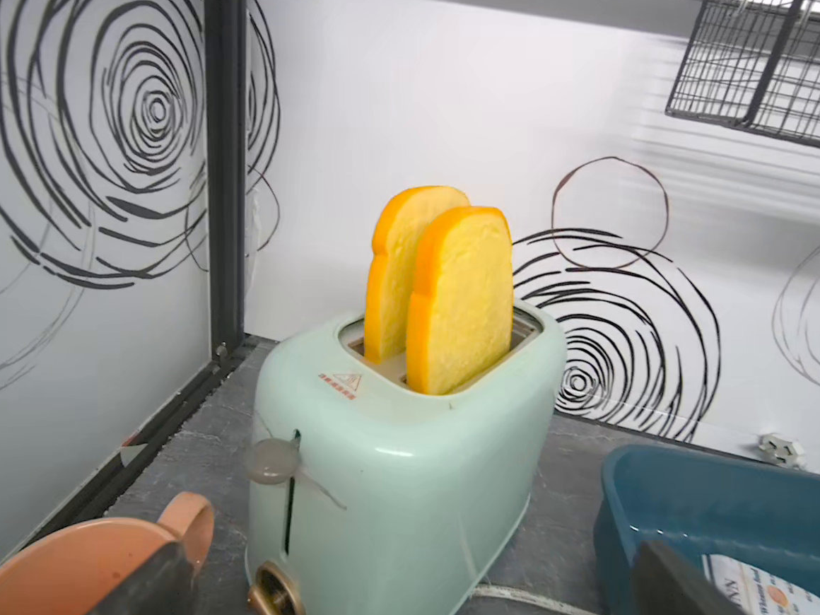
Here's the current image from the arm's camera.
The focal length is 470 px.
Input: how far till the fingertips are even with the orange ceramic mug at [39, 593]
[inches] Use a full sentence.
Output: The gripper's remaining advance to be level with the orange ceramic mug at [39, 593] is 2.8 in.
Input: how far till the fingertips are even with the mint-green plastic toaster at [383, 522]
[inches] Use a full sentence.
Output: The gripper's remaining advance to be level with the mint-green plastic toaster at [383, 522] is 3.4 in.
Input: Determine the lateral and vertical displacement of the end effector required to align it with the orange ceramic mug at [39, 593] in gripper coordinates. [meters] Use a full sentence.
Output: The in-plane displacement from the gripper axis to the orange ceramic mug at [39, 593] amounts to 0.169 m to the left and 0.127 m down.
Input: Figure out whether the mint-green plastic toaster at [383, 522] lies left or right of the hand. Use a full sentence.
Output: Relative to the gripper, the mint-green plastic toaster at [383, 522] is on the left.
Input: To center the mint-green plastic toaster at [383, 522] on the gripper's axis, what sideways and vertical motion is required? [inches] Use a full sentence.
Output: Aligning the claw with the mint-green plastic toaster at [383, 522] in the gripper frame takes 0.5 in to the left and 4.0 in down.
